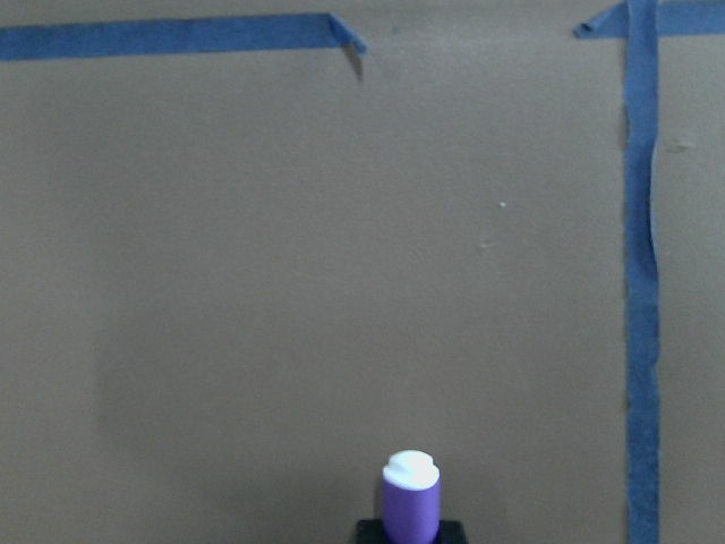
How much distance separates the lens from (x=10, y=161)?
0.158 metres

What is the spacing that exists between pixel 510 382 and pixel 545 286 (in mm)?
31

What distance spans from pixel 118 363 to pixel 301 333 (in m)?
0.057

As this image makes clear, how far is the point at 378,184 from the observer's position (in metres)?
0.156

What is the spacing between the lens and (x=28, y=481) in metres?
0.162

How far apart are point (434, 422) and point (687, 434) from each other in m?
0.076

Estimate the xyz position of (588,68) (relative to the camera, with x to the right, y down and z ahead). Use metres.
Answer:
(0.066, -0.059, 0.154)

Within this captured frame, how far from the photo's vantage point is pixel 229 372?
159 mm

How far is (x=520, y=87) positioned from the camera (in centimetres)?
15.4

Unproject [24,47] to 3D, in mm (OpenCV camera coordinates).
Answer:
(-102, -67, 156)

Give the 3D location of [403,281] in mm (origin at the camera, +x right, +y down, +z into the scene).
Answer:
(12, 3, 157)

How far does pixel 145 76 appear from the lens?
156mm

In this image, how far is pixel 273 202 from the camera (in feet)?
0.515

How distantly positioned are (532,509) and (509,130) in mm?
114

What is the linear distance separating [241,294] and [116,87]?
0.072 meters

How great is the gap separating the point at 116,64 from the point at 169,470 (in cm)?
12.4

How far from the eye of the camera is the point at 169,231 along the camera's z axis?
0.518 feet

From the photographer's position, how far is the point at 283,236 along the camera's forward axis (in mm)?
157
